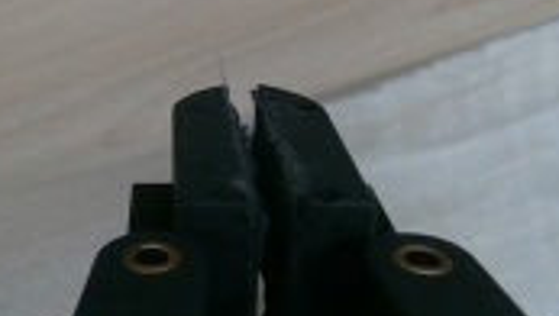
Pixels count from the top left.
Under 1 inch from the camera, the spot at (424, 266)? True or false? False.
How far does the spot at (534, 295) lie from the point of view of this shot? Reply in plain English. The spot at (534, 295) sits about 6.7 inches away.
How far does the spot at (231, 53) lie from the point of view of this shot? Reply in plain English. Depth: 7.4 inches.
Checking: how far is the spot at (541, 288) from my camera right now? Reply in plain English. I'd say 6.7 inches.
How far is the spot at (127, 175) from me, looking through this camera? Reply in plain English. It's 6.7 inches away.
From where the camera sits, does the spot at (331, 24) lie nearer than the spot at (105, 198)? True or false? False.
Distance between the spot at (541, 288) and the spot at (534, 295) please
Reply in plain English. I'd say 0.1 inches.
